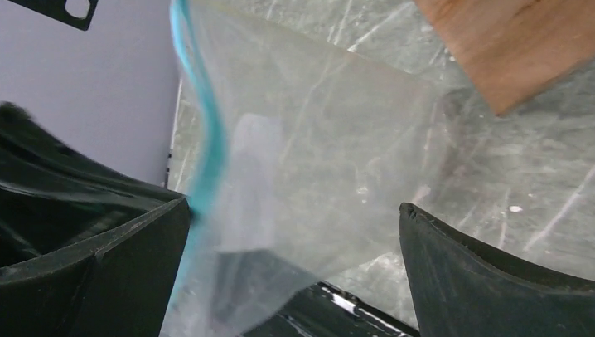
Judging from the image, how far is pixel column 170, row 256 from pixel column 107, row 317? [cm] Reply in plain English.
Pixel column 170, row 256 and pixel column 107, row 317 sit about 4.0 cm from each other.

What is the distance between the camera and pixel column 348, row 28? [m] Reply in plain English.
From where the picture was taken, pixel column 348, row 28 is about 0.409 m away.

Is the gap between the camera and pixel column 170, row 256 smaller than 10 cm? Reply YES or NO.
NO

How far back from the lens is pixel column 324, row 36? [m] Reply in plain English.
From the lens, pixel column 324, row 36 is about 0.435 m away.

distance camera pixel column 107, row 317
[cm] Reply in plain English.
The depth of pixel column 107, row 317 is 9.0 cm.

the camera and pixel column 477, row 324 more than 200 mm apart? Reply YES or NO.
NO

